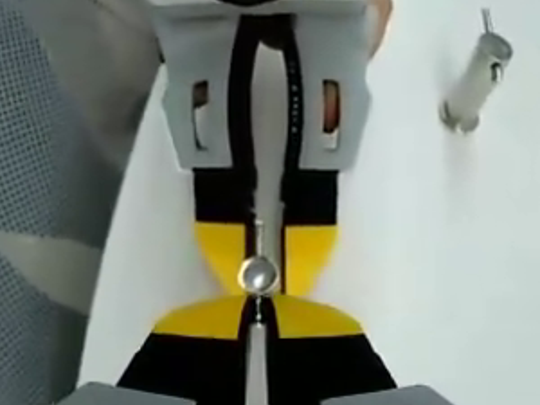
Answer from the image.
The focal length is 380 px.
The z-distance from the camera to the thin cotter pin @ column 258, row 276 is 0.125 m.
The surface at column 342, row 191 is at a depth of 0.200 m.
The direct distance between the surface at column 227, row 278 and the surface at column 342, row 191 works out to 0.080 m.
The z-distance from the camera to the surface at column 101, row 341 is 0.177 m.
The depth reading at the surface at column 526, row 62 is 0.222 m.
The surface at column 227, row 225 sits 0.149 m from the camera.
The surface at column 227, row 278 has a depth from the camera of 0.156 m.
